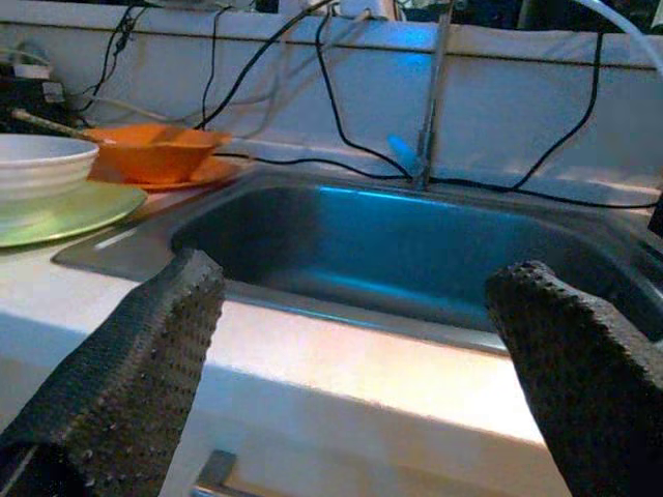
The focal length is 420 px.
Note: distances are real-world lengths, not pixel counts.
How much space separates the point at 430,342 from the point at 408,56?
1.573 feet

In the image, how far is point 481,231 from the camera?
1.848 feet

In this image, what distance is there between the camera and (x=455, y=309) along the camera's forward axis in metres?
0.592

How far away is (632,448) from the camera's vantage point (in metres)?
0.060

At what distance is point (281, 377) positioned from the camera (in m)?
0.215

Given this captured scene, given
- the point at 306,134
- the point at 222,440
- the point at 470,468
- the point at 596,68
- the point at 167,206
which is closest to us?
the point at 470,468

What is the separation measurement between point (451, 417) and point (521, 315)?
5.09 inches

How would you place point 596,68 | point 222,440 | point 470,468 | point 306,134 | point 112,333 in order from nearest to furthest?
point 112,333
point 470,468
point 222,440
point 596,68
point 306,134

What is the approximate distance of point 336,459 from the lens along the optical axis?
0.223 metres

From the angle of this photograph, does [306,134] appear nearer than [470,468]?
No

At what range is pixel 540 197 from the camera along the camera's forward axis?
618 millimetres

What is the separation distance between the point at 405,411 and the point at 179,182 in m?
0.433

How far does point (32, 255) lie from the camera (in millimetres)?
319

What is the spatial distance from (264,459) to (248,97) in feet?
1.901

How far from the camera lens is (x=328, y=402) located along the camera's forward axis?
0.684 ft

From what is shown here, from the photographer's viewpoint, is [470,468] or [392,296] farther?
[392,296]

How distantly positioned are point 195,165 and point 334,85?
0.825 feet

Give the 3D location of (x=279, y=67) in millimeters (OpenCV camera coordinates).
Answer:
(-80, -274, 647)

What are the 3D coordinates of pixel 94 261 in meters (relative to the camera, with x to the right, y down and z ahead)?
(-0.180, 0.013, 0.316)

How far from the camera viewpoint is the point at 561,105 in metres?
0.574

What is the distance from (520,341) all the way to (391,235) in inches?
20.38

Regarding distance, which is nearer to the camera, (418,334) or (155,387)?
(155,387)

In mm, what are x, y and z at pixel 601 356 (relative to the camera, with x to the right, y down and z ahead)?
(44, 18, 67)
